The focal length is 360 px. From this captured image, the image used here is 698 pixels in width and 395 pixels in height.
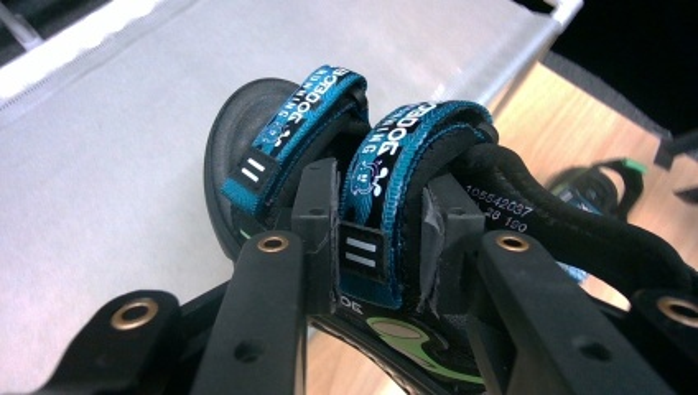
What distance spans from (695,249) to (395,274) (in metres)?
0.49

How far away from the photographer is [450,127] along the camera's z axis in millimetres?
107

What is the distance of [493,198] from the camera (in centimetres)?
10.6

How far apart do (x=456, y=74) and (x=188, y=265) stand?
0.711 ft

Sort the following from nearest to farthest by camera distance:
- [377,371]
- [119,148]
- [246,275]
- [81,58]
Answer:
[246,275], [119,148], [81,58], [377,371]

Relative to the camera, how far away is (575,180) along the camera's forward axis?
1.208 feet

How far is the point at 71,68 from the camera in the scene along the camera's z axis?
9.97 inches

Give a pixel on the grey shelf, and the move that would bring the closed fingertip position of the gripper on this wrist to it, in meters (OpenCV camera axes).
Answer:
(106, 148), offset (-0.167, -0.038, 0.117)

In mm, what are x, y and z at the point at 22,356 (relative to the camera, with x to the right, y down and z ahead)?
(-166, 82, 181)

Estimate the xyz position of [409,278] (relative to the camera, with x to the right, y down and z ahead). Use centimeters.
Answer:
(1.7, 2.3, 9.9)

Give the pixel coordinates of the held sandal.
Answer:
(249, 139)

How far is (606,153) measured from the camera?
448mm

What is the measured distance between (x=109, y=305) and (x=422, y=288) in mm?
72

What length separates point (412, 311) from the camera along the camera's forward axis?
10.1 centimetres

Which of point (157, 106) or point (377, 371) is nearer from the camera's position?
point (157, 106)

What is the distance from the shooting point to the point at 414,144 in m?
0.10

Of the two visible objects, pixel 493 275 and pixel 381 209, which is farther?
pixel 381 209

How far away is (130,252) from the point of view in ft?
0.67

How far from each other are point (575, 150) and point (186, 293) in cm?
46.9
